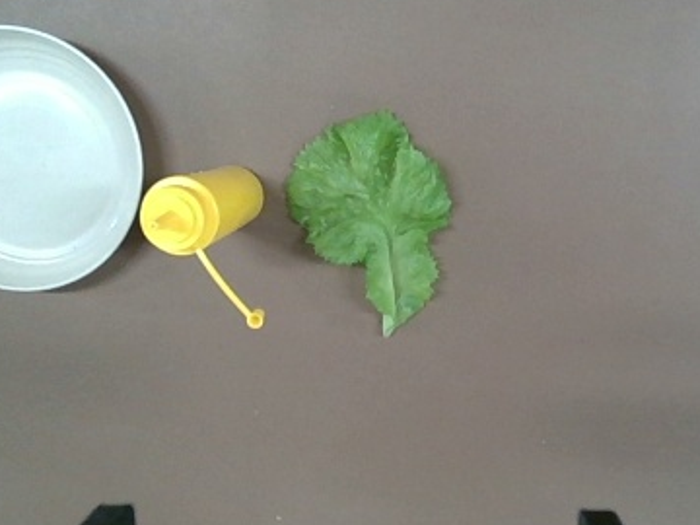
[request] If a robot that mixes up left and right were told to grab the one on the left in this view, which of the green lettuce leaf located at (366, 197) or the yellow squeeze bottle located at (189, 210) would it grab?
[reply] the green lettuce leaf
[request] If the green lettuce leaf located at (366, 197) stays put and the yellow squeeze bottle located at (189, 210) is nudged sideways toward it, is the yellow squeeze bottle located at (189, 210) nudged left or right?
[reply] right
